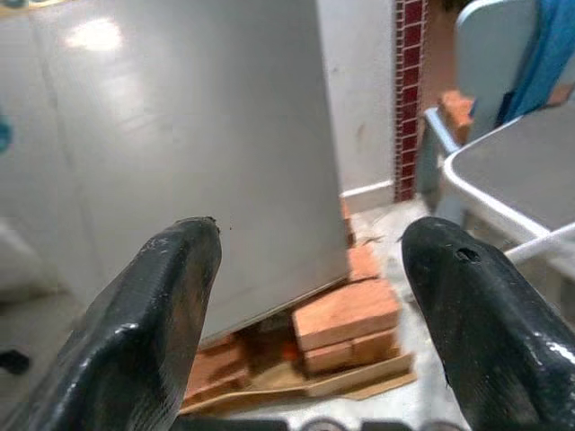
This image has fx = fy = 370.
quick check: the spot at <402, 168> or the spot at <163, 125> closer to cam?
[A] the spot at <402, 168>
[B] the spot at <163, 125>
B
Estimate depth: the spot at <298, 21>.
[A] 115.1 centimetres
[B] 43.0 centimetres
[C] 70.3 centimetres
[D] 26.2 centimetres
B
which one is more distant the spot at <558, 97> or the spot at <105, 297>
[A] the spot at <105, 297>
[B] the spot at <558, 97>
B
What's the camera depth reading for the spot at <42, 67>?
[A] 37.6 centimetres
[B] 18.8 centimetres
A
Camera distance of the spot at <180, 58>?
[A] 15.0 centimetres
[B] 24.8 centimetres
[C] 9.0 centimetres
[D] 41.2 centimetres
D
